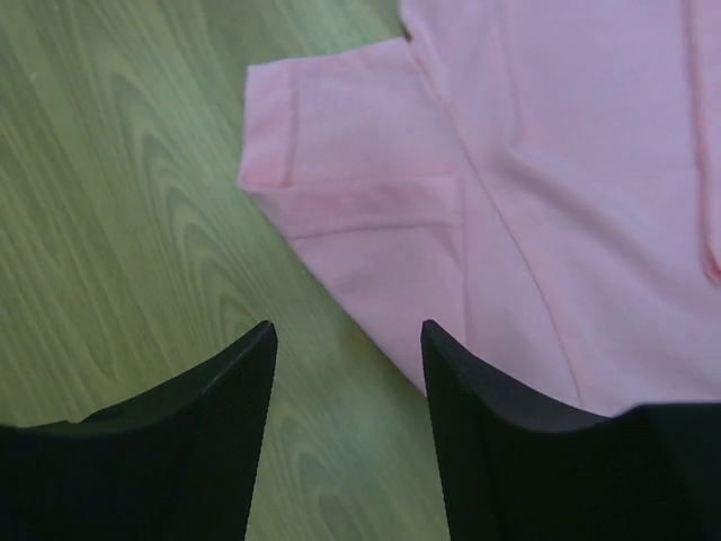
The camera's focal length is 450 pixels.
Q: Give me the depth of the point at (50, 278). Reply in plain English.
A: Along the camera's viewing axis, the point at (50, 278) is 0.234 m out.
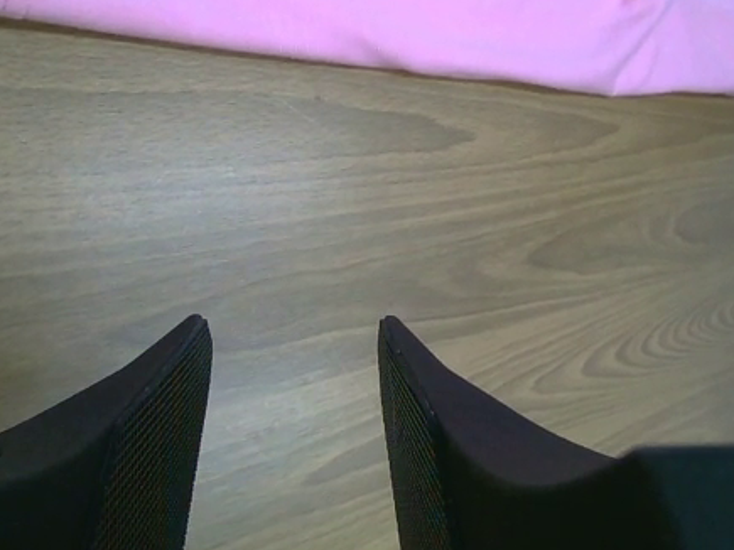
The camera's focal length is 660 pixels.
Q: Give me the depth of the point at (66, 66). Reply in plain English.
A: Along the camera's viewing axis, the point at (66, 66) is 0.197 m out.
